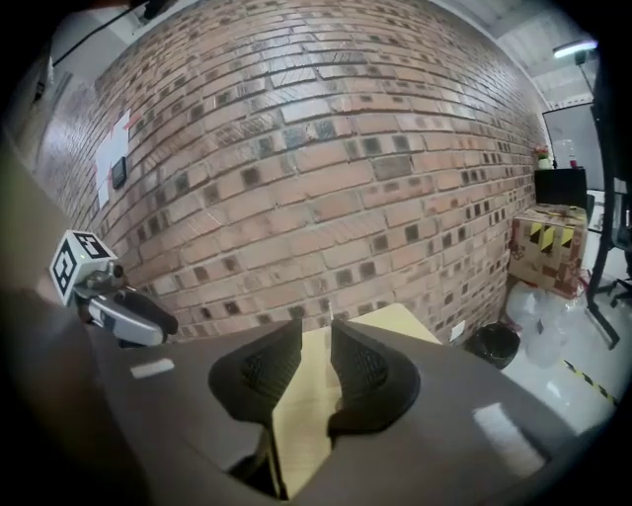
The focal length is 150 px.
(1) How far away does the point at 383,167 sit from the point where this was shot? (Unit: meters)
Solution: approximately 0.322 meters
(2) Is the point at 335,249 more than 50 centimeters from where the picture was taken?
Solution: nope
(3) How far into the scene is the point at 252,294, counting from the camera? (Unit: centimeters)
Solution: approximately 37.1 centimeters
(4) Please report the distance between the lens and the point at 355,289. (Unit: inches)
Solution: approximately 15.3 inches
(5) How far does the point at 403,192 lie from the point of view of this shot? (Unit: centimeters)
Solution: approximately 33.9 centimeters
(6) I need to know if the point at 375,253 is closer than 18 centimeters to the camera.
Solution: nope
